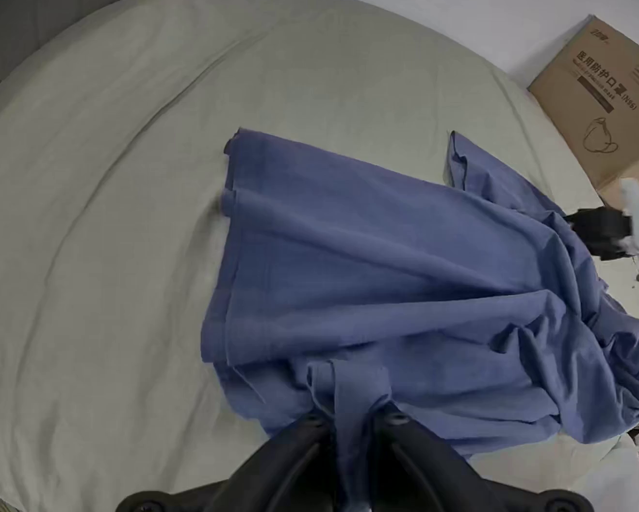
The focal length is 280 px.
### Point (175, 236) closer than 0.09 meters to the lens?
no

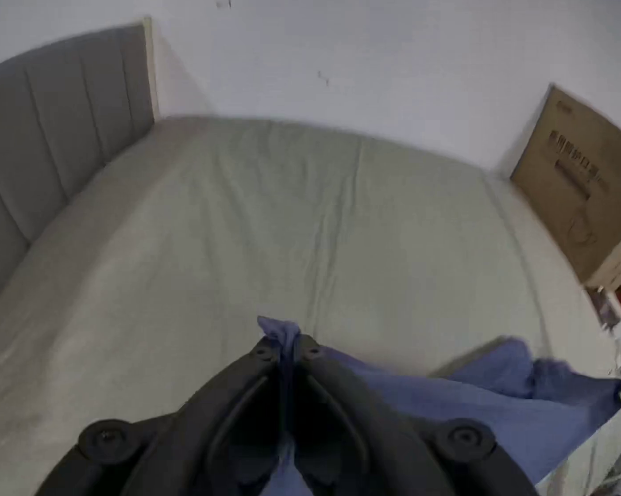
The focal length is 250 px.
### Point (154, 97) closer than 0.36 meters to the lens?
no

